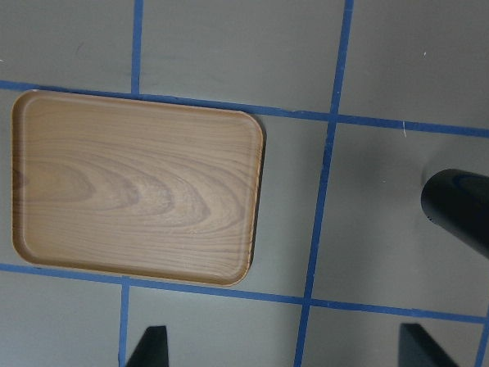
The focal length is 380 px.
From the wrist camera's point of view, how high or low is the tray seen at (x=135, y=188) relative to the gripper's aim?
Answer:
3.5 cm up
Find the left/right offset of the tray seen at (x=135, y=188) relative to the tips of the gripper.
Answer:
16.0 cm left
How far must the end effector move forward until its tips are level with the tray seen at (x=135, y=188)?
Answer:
32.8 cm
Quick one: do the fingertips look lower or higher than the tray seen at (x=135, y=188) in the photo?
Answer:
lower
